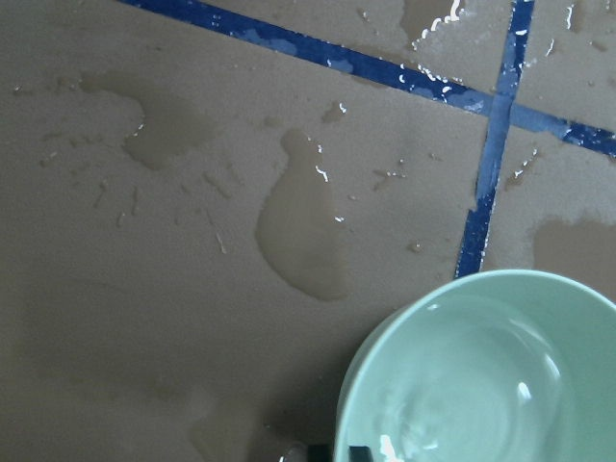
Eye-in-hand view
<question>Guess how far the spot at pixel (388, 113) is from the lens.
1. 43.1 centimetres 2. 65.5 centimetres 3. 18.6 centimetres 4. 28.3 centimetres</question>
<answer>3.</answer>
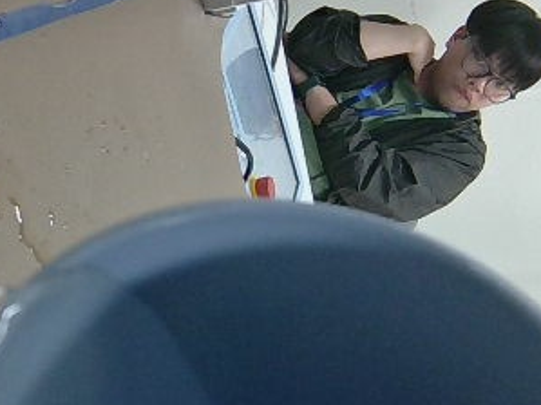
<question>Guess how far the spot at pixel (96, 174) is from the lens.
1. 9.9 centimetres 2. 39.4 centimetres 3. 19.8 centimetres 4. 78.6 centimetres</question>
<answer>2.</answer>
